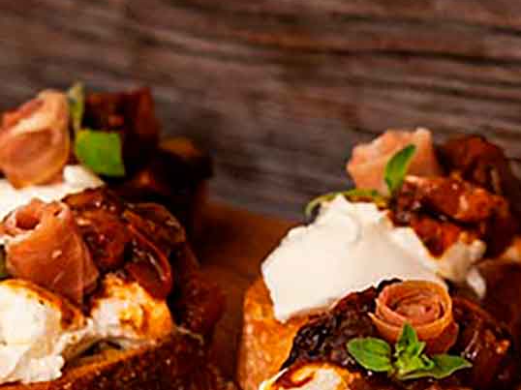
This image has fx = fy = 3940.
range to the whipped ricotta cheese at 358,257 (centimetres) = 82.4
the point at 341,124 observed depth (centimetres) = 94.2
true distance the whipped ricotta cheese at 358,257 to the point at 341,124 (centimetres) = 12.1
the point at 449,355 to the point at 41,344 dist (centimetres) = 8.8
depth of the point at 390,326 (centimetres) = 78.6
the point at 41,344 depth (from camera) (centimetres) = 81.2
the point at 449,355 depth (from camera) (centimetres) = 79.1
